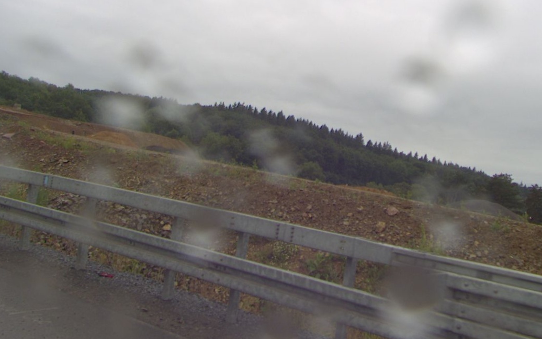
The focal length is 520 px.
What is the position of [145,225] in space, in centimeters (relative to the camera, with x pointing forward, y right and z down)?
(1210, -286, 123)

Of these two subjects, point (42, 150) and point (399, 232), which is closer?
point (399, 232)

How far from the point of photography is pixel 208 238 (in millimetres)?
12911

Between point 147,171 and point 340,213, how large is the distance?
23.4 ft

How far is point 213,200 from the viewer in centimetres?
1460

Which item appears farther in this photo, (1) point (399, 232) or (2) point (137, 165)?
(2) point (137, 165)

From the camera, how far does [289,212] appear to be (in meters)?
13.5

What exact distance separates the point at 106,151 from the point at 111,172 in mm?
2245

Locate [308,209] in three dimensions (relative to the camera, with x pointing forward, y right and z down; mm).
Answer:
(13286, 994, 1003)

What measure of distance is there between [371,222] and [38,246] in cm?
736

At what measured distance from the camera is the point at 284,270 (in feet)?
37.5

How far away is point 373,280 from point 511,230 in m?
3.52

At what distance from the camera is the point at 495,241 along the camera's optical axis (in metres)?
11.1

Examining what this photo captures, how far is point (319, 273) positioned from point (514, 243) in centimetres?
429

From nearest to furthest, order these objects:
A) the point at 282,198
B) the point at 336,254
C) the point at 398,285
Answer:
the point at 336,254 < the point at 398,285 < the point at 282,198

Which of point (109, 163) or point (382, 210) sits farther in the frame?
point (109, 163)

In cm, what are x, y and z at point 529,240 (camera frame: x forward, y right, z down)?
(1093, 567, 150)

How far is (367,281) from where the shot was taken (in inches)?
421

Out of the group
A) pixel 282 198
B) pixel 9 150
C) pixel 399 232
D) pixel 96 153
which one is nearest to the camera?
pixel 399 232

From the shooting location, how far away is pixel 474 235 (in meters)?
11.4

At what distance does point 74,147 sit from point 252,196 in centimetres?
980

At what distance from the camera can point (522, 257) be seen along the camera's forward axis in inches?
413

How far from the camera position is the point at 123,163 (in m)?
18.1
